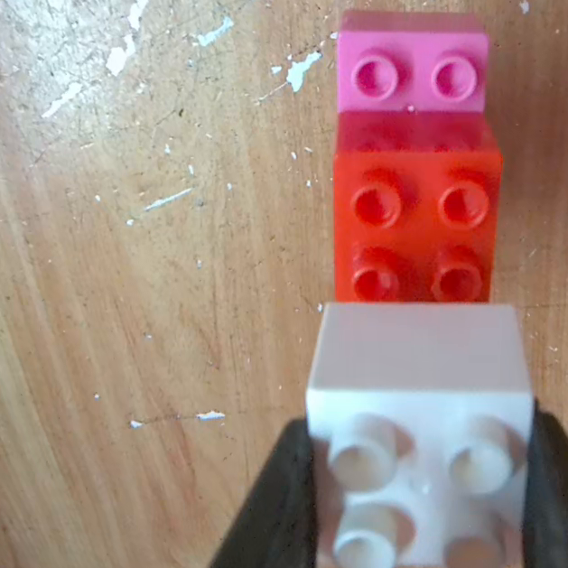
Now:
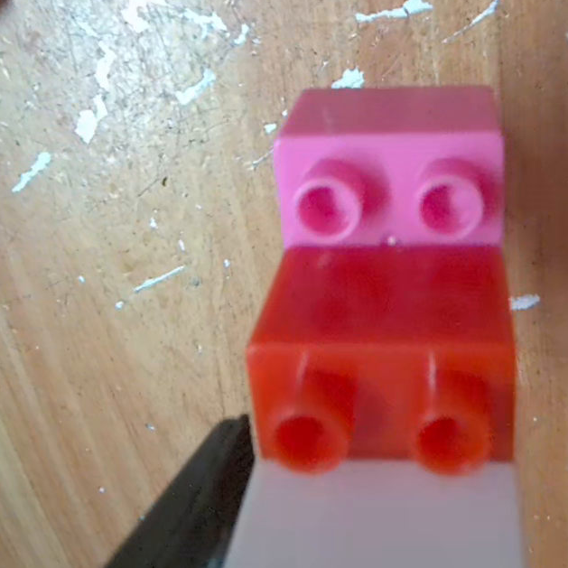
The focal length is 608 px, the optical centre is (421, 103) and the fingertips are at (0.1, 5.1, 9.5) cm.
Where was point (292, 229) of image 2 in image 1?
[348, 96]
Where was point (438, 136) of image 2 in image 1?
[448, 35]
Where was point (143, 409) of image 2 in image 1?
[142, 319]
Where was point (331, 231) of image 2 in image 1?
[376, 95]
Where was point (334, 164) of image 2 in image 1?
[378, 50]
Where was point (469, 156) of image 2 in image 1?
[467, 49]
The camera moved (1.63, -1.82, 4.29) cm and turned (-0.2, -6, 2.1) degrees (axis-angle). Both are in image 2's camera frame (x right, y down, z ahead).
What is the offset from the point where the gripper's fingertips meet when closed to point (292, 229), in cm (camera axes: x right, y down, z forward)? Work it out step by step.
Match in image 1: (348, 96)
Lens distortion: small
Without the rotation = (348, 96) rotated by (0.2, 6, -2.1) degrees = (412, 95)
Shift in y = 95 − 229 = -134 px
Pixels from centre = 95 − 103 = -8 px
Depth = (focal length × move down − pixels from centre × move ahead) ÷ shift = (608 × (-1.82) − (-8) × 4.29) ÷ (-134) = (-1106.56 − (-34.32)) ÷ (-134) = -1072.24 ÷ (-134) = 8.0 cm
Right of the camera = (x − centre x) × depth ÷ focal length = (292 − 421) × 8.0 ÷ 608 = -1.7 cm
Down from the camera = (y − centre y) × depth ÷ focal length = (229 − 103) × 8.0 ÷ 608 = 1.7 cm
From the fingertips = (right, down, depth) − fingertips = (-1.7, 1.7, 8.0) − (0.1, 5.1, 9.5) = (-1.8, -3.4, -1.5) cm
Is that point where the fingertips would close? no
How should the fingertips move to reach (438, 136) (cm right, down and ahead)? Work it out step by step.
Match in image 1: (448, 35)
Lens distortion: small
Without the rotation = (448, 35) rotated by (0.2, 6, -2.1) degrees = (510, 30)
Shift in y = 30 − 136 = -106 px
Pixels from centre = 30 − 103 = -73 px
Depth = (focal length × move down − pixels from centre × move ahead) ÷ shift = (608 × (-1.82) − (-73) × 4.29) ÷ (-106) = (-1106.56 − (-313.17)) ÷ (-106) = -793.39 ÷ (-106) = 7.5 cm
Right of the camera = (x − centre x) × depth ÷ focal length = (438 − 421) × 7.5 ÷ 608 = 0.2 cm
Down from the camera = (y − centre y) × depth ÷ focal length = (136 − 103) × 7.5 ÷ 608 = 0.4 cm
From the fingertips = (right, down, depth) − fingertips = (0.2, 0.4, 7.5) − (0.1, 5.1, 9.5) = (0.1, -4.7, -2.0) cm
Is that point where the fingertips would close? no
